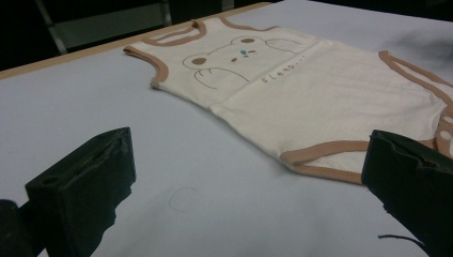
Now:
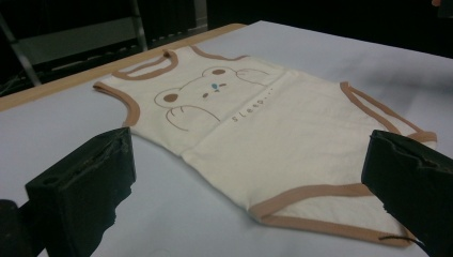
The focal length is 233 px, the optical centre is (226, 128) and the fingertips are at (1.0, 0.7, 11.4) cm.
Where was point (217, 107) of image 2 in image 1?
[246, 70]
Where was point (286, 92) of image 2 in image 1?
[319, 59]
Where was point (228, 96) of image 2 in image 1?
[257, 61]
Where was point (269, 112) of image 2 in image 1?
[301, 76]
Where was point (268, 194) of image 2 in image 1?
[301, 145]
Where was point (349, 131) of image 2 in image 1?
[390, 94]
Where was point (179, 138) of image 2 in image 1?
[207, 94]
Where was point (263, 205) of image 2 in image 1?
[295, 154]
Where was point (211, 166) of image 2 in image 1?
[240, 119]
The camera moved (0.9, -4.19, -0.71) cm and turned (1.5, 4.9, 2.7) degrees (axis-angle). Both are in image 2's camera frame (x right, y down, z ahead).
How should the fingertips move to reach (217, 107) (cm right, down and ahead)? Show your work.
Same point in image 1: (246, 70)
Lens distortion: small
With the camera's turn undone = (246, 70) rotated by (-1.5, -4.9, -2.7) degrees = (223, 76)
Shift in y = 76 - 107 = -31 px
Pixels from centre = 76 - 128 = -52 px
Depth = (focal length × move down - pixels from centre × move ahead) / shift = (233 × (-4.19) - (-52) × (-0.71)) / (-31) = (-976.27 - 36.92) / (-31) = -1013.19 / (-31) = 32.7 cm
Right of the camera = (x - centre x) × depth / focal length = (217 - 226) × 32.7 / 233 = -1.3 cm
Down from the camera = (y - centre y) × depth / focal length = (107 - 128) × 32.7 / 233 = -2.9 cm
From the fingertips = (right, down, depth) - fingertips = (-1.3, -2.9, 32.7) - (1.0, 0.7, 11.4) = (-2.3, -3.6, 21.3) cm
Would the fingertips close on that exact spot? no
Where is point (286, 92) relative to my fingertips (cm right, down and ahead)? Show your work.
Same point in image 1: (319, 59)
Lens distortion: small
With the camera's turn undone = (319, 59) rotated by (-1.5, -4.9, -2.7) degrees = (293, 64)
Shift in y = 64 - 92 = -28 px
Pixels from centre = 64 - 128 = -64 px
Depth = (focal length × move down - pixels from centre × move ahead) / shift = (233 × (-4.19) - (-64) × (-0.71)) / (-28) = (-976.27 - 45.44) / (-28) = -1021.71 / (-28) = 36.5 cm
Right of the camera = (x - centre x) × depth / focal length = (286 - 226) × 36.5 / 233 = 9.4 cm
Down from the camera = (y - centre y) × depth / focal length = (92 - 128) × 36.5 / 233 = -5.6 cm
From the fingertips = (right, down, depth) - fingertips = (9.4, -5.6, 36.5) - (1.0, 0.7, 11.4) = (8.4, -6.3, 25.1) cm
Would the fingertips close on that exact spot? no
